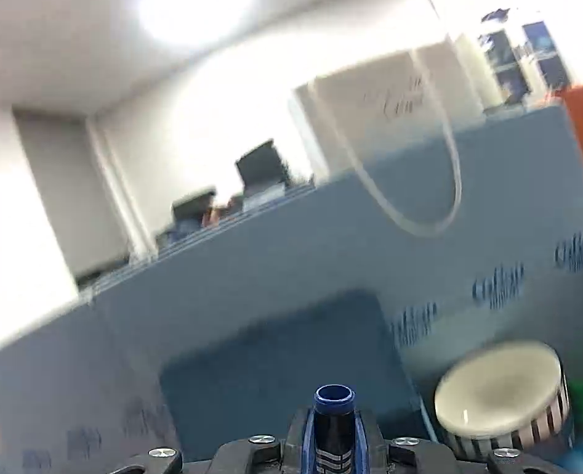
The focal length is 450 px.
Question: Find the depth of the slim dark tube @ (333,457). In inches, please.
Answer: It's roughly 4.2 inches from the lens.

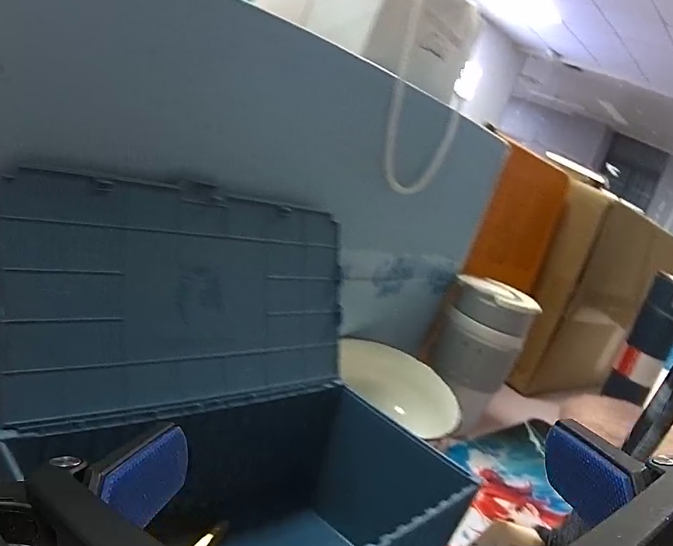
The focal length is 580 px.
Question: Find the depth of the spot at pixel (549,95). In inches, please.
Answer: It's roughly 219.7 inches from the lens.

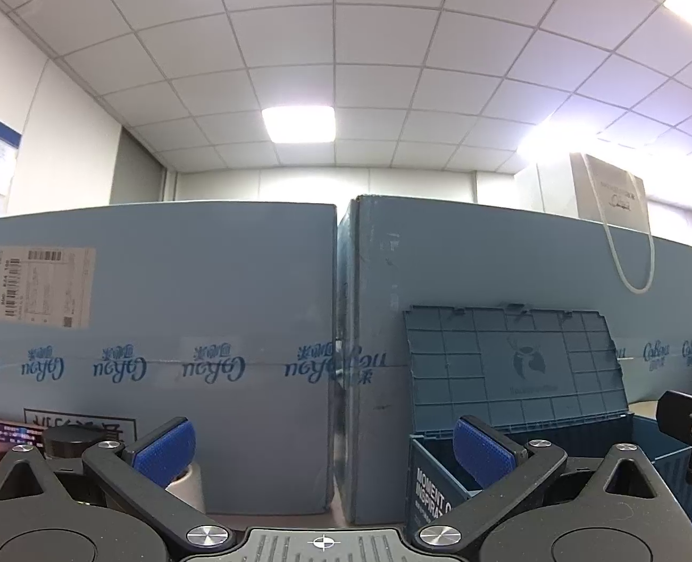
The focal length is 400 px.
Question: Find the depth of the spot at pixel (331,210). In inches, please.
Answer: It's roughly 13.1 inches from the lens.

